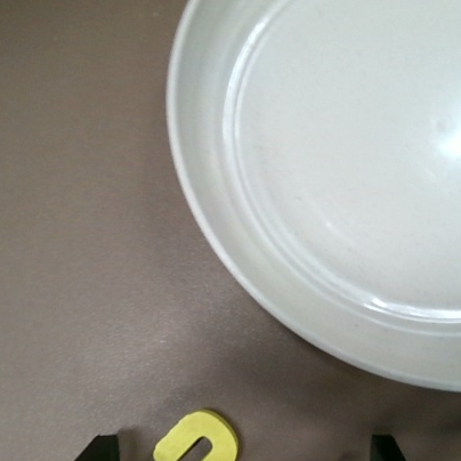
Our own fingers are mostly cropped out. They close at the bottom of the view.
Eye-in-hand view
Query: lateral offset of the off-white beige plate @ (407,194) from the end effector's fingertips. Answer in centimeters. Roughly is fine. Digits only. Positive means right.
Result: 6
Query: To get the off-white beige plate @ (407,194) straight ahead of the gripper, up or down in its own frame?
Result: up
